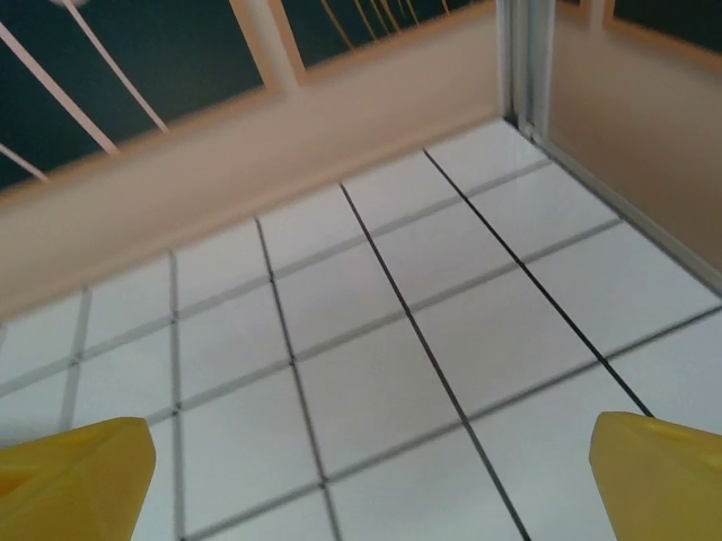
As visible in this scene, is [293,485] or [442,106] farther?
[442,106]

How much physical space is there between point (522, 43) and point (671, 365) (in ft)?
1.159

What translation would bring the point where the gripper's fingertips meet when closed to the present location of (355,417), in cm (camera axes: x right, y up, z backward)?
(-0.5, -6.5, -21.7)

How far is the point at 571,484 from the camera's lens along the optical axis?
0.823 feet

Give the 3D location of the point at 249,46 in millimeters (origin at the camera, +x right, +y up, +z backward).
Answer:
(-103, 213, -412)

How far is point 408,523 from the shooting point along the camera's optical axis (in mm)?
258

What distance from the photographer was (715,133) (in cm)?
31.6

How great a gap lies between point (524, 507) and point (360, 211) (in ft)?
0.981

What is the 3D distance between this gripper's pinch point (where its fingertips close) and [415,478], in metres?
0.205

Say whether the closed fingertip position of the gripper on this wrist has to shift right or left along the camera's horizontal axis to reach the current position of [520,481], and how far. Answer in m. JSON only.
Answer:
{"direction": "right", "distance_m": 0.091}

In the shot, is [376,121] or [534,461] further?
[376,121]

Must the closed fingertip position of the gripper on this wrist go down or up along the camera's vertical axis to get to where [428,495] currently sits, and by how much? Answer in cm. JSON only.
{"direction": "down", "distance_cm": 9.8}

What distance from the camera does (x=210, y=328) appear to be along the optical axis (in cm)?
40.0

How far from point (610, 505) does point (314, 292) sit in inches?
12.69

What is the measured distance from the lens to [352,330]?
1.179ft

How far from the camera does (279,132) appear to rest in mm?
474

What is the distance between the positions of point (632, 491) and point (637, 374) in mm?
239

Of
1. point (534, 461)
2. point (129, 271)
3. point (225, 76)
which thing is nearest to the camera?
point (534, 461)

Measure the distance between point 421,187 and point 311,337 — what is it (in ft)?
0.641

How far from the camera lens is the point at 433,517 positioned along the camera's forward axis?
257 mm

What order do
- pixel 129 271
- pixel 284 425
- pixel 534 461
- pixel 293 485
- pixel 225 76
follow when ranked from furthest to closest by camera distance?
pixel 129 271 → pixel 225 76 → pixel 284 425 → pixel 293 485 → pixel 534 461

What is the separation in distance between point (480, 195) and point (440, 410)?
219 mm

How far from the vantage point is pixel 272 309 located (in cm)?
39.6

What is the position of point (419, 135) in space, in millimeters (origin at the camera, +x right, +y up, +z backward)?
(68, 162, -515)

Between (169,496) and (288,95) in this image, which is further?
(288,95)

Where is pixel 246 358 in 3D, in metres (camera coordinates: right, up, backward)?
(-0.094, -0.069, -0.367)

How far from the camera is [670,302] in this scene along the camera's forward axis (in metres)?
0.307
